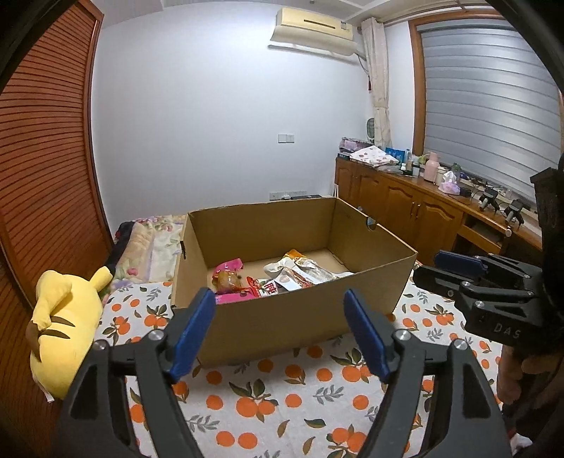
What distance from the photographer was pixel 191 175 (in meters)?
1.88

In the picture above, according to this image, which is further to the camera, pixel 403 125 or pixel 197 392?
pixel 403 125

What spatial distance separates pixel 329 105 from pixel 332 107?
55 millimetres

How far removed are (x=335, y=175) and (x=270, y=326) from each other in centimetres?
232.8

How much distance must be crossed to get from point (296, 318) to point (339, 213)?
0.27m

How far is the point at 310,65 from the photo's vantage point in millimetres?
1689

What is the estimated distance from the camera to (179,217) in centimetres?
126.8

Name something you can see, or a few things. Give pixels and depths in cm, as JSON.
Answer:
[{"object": "open brown cardboard box", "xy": [292, 317], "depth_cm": 22.0}, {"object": "orange-patterned bedspread", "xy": [282, 405], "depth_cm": 19.0}]

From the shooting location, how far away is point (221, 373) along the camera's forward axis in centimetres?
22.5

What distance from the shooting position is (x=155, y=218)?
1.19m

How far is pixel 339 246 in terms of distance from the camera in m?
0.45

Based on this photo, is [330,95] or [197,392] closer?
[197,392]

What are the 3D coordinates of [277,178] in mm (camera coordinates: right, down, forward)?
(-29, -565, 2181)

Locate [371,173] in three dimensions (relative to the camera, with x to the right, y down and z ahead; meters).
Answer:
(0.811, -0.542, 1.763)

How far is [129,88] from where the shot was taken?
1.26m

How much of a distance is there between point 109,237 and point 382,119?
7.919 ft

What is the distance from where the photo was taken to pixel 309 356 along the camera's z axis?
0.834 feet

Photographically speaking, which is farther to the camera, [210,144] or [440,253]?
[210,144]
